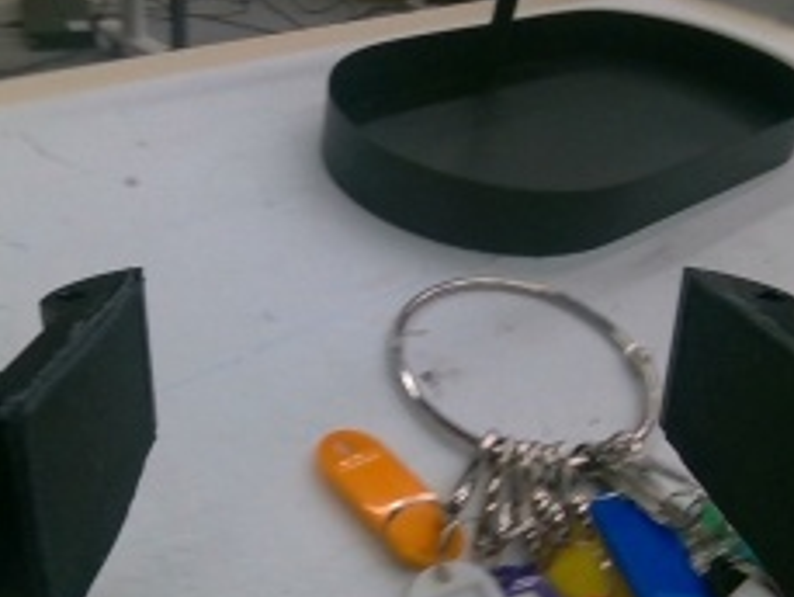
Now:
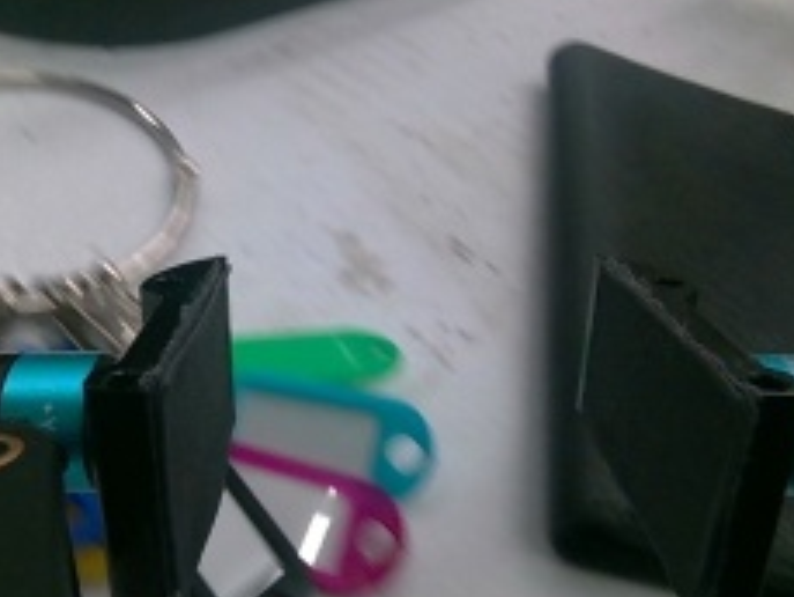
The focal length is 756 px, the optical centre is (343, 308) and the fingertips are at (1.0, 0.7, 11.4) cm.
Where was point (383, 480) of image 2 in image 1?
out of view
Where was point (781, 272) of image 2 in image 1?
out of view
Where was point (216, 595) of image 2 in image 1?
out of view
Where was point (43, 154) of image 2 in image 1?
[522, 341]
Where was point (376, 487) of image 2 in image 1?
out of view
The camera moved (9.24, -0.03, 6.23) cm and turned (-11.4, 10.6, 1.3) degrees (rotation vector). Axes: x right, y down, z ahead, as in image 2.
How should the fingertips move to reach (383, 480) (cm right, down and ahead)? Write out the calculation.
In image 1: out of view, so can't triangulate
Depth: about 14.9 cm
Right of the camera = (x - centre x) * depth / focal length = (383 - 343) * 14.9 / 756 = 0.8 cm
Down from the camera = (y - centre y) * depth / focal length = (480 - 308) * 14.9 / 756 = 3.4 cm
Offset = (right, down, depth) - fingertips = (0.8, 3.4, 14.9) - (1.0, 0.7, 11.4) = (-0.2, 2.7, 3.5) cm
Would the fingertips close on that exact spot? no
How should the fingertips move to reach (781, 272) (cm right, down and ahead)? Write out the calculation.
In image 1: out of view, so can't triangulate
Depth: about 21.1 cm
Right of the camera = (x - centre x) * depth / focal length = (781 - 343) * 21.1 / 756 = 12.2 cm
Down from the camera = (y - centre y) * depth / focal length = (272 - 308) * 21.1 / 756 = -1.0 cm
Offset = (right, down, depth) - fingertips = (12.2, -1.0, 21.1) - (1.0, 0.7, 11.4) = (11.2, -1.7, 9.7) cm
Would the fingertips close on that exact spot? no
